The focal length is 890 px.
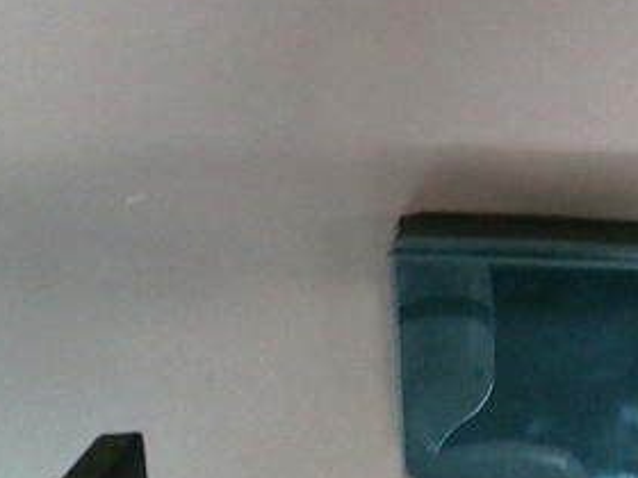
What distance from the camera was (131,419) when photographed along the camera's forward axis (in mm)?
282

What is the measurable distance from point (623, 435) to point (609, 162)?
0.07 meters

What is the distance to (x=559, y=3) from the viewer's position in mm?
182

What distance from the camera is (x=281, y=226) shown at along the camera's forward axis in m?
0.23

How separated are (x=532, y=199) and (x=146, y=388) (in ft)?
0.42

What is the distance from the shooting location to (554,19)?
0.18 m

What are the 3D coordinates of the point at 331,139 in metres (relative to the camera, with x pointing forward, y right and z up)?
(0.214, 0.003, 0.024)

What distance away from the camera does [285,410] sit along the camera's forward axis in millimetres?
267

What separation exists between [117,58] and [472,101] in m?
0.09

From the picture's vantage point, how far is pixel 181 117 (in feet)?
0.72

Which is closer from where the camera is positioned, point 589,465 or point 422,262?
point 422,262

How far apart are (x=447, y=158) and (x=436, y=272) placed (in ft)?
0.09

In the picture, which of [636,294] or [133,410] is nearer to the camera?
[636,294]

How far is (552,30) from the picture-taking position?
186 mm

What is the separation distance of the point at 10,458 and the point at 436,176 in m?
0.17

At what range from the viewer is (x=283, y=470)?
281mm

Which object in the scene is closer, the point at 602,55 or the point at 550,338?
the point at 602,55

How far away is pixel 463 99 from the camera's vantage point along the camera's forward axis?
7.90 inches

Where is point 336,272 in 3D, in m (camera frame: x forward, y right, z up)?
(0.236, 0.005, -0.008)

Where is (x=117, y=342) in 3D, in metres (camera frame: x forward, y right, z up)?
(0.266, -0.055, -0.028)

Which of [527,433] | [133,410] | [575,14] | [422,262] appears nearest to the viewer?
[575,14]

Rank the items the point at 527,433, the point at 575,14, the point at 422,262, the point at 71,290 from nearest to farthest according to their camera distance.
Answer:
the point at 575,14 → the point at 422,262 → the point at 527,433 → the point at 71,290

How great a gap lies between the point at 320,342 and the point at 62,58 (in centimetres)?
10.0
